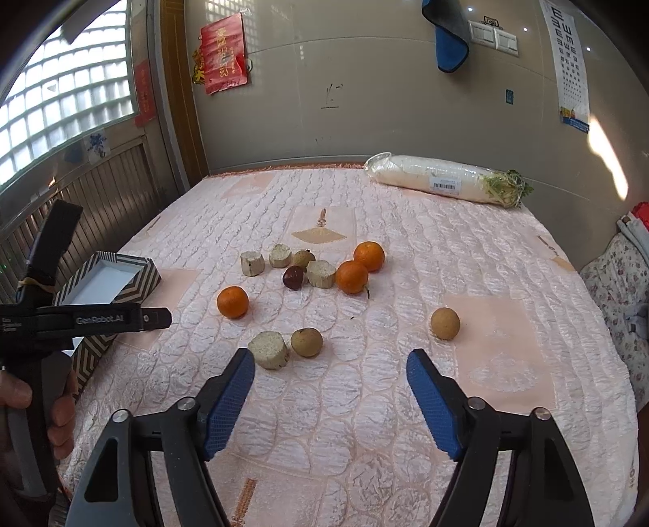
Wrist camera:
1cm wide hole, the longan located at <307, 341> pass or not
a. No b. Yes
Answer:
a
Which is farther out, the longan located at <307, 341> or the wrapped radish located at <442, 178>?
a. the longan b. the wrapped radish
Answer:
b
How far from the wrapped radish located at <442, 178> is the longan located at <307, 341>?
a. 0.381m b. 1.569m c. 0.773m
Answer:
a
